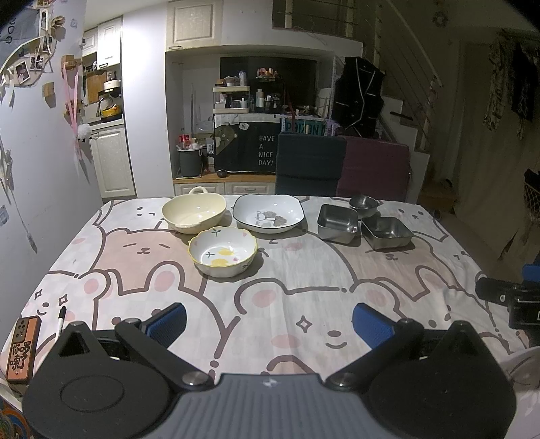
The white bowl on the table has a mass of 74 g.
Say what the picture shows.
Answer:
The picture shows an open gripper facing a patterned tabletop with yellow, white and dark gray bowls, in a room with white cabinets.
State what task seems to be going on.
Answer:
The gripper seems to be about to handle or sort the bowls on the table.
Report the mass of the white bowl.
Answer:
The white bowl has a mass of 74 g.
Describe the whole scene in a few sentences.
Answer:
A table with a pale cloth patterned with black lines and pinkish spots holds several yellow, white and dark gray bowls. Two dark gripper fingers with blue inner tips reach in from the bottom of the view. Behind the table are white cabinets, shelves with kitchen items and a small blackboard with chalk writing.
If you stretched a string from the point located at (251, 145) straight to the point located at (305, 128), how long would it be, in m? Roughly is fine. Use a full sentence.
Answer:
The Euclidean distance from the point located at (251, 145) to the point located at (305, 128) measures 0.5 m.
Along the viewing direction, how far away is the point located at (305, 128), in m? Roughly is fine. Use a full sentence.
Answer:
The point located at (305, 128) appears at a camera distance of 2.1 m.
